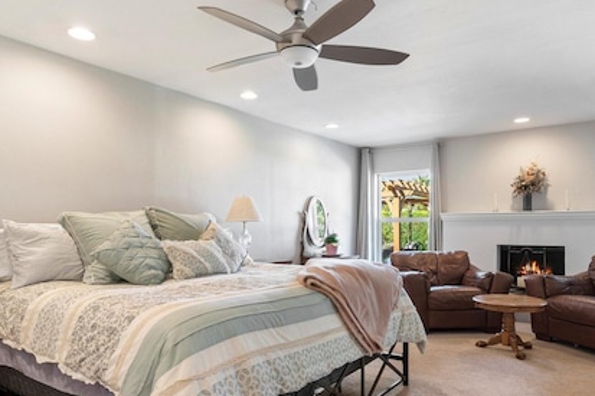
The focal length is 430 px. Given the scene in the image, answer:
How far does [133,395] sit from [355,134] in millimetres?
5528

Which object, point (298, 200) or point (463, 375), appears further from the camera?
point (298, 200)

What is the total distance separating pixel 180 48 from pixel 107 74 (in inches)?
35.1

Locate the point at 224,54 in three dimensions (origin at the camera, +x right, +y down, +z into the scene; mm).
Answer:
(-598, -1150, 3543)

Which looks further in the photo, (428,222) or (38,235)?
(428,222)

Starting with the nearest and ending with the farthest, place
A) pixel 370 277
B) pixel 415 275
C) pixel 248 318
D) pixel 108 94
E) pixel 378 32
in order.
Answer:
pixel 248 318
pixel 370 277
pixel 378 32
pixel 108 94
pixel 415 275

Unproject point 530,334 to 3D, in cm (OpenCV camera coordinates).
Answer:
(260, 154, 476)

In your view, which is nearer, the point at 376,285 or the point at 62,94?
the point at 376,285

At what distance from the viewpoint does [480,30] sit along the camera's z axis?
320cm

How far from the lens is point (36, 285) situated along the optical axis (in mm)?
2522

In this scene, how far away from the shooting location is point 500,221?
6210mm

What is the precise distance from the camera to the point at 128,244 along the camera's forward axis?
9.00 feet

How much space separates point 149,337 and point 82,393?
625mm

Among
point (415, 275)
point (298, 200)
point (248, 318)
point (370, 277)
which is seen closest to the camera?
point (248, 318)

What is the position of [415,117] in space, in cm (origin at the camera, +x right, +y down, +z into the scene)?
(149, -101, 558)

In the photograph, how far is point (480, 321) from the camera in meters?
4.72

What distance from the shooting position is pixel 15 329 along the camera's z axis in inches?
89.3

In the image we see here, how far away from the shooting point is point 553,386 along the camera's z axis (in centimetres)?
313

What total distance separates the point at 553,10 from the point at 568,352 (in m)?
3.06

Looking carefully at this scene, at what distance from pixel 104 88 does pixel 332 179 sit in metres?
3.87

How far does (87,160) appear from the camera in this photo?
363 centimetres

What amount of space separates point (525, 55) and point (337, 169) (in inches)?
145

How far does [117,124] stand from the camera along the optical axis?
12.8 ft
